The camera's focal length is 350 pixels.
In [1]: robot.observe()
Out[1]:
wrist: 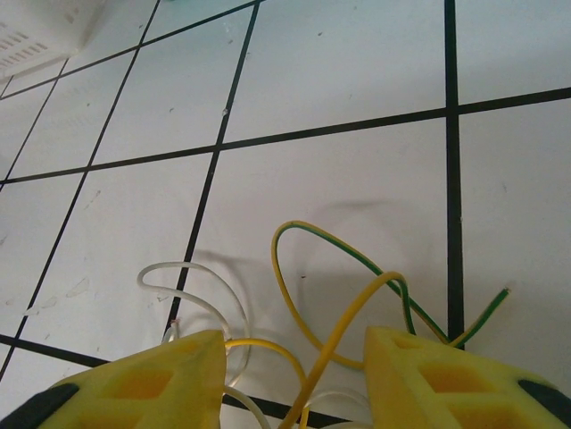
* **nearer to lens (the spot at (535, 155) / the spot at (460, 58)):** The spot at (535, 155)
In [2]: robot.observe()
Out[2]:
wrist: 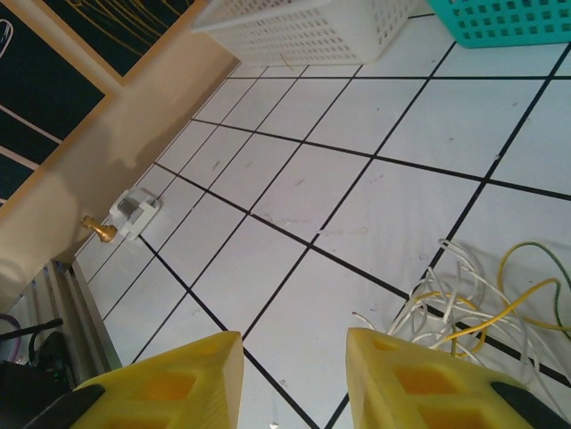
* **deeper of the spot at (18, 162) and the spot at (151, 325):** The spot at (18, 162)
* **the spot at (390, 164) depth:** 11.9 in
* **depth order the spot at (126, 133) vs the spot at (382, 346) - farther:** The spot at (126, 133)
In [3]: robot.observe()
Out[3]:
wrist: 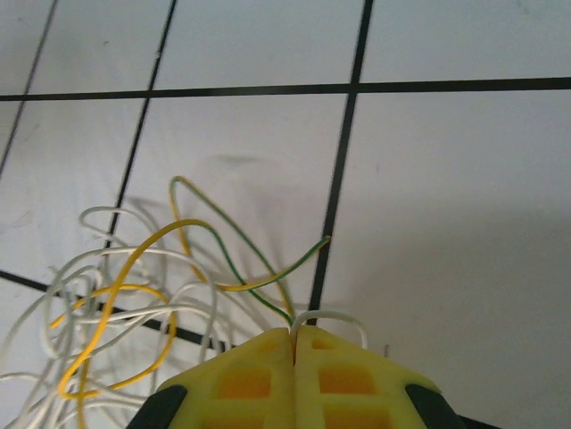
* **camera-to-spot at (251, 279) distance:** 5.0 in
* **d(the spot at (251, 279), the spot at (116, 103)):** 4.6 in
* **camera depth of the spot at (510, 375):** 3.7 in
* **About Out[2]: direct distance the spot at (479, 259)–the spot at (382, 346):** 6.8 in
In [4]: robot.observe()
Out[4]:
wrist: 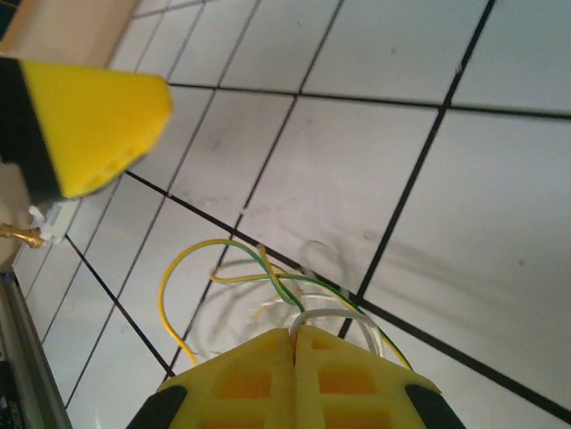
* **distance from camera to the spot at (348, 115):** 7.9 in
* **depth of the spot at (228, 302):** 8.4 in
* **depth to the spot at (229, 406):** 2.3 in
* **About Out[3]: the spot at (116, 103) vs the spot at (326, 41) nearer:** The spot at (326, 41)
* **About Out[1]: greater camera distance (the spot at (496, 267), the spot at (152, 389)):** The spot at (496, 267)
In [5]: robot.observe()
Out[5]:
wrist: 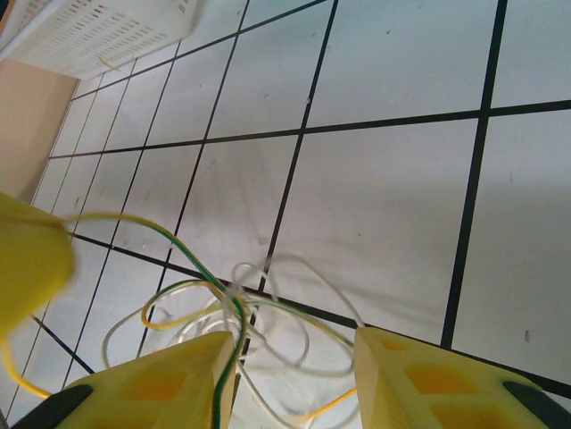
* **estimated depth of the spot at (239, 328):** 7.8 in
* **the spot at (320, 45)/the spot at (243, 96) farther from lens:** The spot at (243, 96)
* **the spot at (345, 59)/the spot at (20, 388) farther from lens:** The spot at (20, 388)
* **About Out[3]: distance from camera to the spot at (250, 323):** 4.9 in
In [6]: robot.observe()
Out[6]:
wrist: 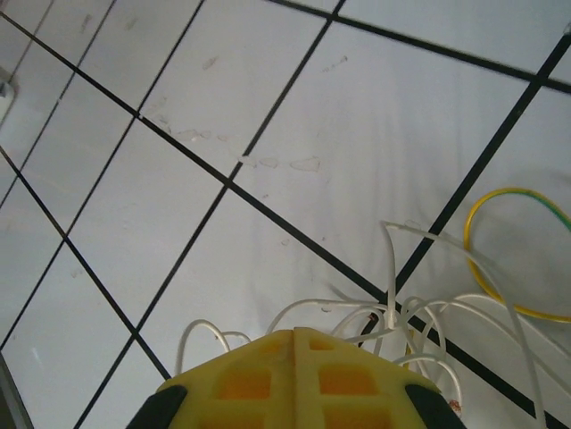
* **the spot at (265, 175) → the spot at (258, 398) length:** 5.1 in
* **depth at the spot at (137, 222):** 8.5 in
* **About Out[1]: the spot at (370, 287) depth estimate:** 4.1 in
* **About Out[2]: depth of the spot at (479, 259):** 8.6 in
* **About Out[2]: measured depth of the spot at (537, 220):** 8.4 in
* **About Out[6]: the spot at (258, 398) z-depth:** 2.4 in
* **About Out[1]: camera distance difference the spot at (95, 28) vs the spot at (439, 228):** 7.7 in
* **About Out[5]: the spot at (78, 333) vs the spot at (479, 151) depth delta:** 6.8 in
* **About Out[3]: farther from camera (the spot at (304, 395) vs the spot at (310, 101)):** The spot at (310, 101)
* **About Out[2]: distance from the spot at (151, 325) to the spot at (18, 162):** 15.5 in
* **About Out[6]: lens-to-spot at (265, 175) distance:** 7.0 in
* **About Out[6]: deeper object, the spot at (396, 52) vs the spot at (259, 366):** The spot at (396, 52)
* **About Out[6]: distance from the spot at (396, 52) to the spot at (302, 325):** 5.1 in
